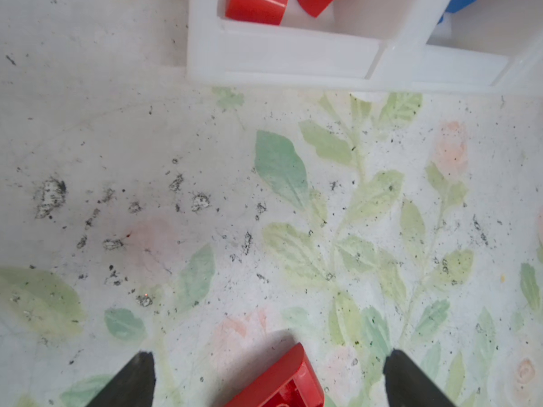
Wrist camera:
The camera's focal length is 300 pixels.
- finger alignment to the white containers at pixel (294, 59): Right 0.4 inches, up 3.1 inches.
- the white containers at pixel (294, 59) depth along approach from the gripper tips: 4.0 inches.
